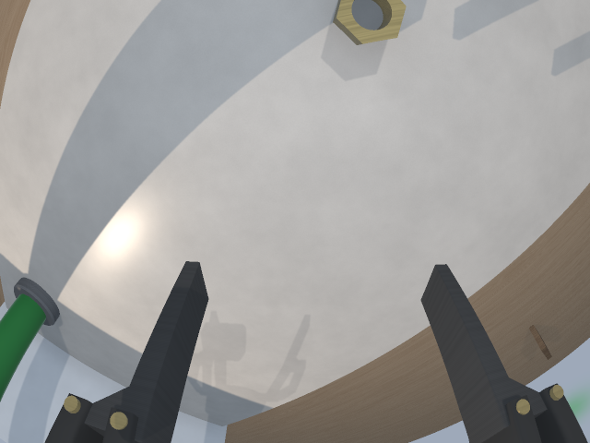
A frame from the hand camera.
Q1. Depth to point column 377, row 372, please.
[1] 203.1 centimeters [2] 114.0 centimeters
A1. 1

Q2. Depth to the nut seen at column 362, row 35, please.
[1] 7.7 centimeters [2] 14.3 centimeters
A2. 2

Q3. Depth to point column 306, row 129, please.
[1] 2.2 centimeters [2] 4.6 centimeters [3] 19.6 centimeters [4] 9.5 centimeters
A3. 3

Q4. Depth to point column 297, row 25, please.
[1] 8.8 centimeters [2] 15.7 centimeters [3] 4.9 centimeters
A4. 2

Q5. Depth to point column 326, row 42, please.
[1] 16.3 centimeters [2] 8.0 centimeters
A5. 1

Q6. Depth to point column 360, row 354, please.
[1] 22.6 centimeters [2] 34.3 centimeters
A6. 2

